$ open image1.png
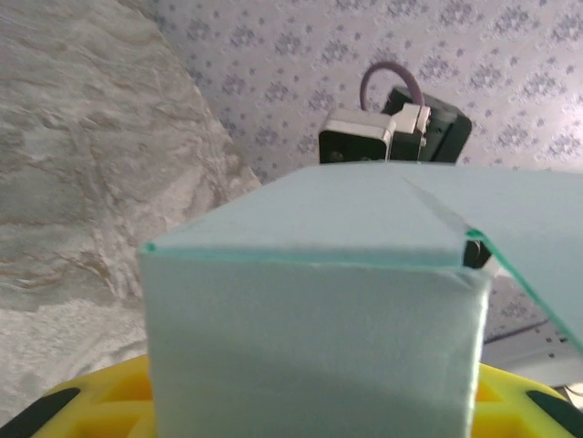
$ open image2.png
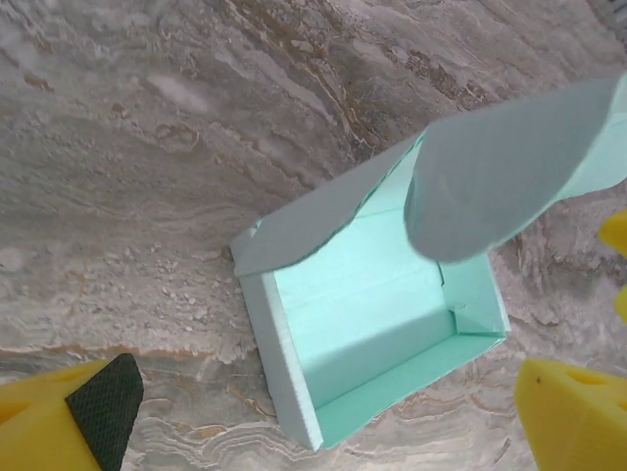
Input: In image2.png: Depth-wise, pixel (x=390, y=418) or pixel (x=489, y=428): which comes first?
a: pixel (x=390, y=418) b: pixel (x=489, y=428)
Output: a
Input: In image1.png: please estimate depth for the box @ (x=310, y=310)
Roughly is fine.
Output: 5 cm
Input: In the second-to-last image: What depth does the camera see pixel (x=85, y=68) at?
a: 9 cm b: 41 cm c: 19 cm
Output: b
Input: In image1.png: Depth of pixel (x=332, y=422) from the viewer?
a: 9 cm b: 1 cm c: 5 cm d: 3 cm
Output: c
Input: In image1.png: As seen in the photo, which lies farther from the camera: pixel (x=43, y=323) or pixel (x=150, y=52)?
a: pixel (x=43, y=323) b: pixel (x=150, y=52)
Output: b
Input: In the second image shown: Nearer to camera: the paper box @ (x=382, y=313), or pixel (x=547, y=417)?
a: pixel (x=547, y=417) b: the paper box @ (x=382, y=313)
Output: a
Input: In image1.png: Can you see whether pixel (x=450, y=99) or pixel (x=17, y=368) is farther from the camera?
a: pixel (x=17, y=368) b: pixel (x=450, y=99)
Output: b
